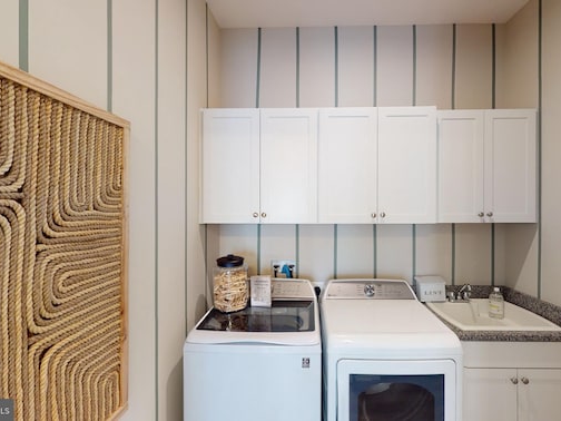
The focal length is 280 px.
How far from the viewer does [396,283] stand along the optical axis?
6.14ft

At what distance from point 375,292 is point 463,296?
66cm

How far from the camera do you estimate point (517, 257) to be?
1.77 metres

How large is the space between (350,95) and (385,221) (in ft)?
3.19

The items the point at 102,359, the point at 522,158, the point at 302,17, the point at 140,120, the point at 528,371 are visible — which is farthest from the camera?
the point at 302,17

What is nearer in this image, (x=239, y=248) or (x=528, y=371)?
(x=528, y=371)

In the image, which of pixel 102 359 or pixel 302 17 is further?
pixel 302 17

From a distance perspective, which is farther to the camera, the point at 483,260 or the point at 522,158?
the point at 483,260

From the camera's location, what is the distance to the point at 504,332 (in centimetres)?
138

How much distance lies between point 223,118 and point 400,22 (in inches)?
56.0

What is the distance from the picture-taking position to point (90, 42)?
903 mm

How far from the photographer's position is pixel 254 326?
1.46 meters

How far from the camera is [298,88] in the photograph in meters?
2.05

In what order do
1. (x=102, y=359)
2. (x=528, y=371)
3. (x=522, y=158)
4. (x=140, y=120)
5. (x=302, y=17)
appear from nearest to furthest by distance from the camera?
1. (x=102, y=359)
2. (x=140, y=120)
3. (x=528, y=371)
4. (x=522, y=158)
5. (x=302, y=17)

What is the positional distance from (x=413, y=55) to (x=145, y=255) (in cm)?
214

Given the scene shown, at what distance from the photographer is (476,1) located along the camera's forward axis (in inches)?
66.1

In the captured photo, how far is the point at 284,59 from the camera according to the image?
205cm

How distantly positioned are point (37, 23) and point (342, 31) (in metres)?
1.83

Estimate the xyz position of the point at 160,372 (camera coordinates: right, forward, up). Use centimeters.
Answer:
(-53, 131, -73)

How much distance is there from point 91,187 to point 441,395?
1.61m

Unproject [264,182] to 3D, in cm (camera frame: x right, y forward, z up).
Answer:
(-9, 176, 18)

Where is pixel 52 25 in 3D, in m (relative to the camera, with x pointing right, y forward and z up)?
(-0.60, 0.79, 0.49)

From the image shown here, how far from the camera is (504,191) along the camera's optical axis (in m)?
1.64
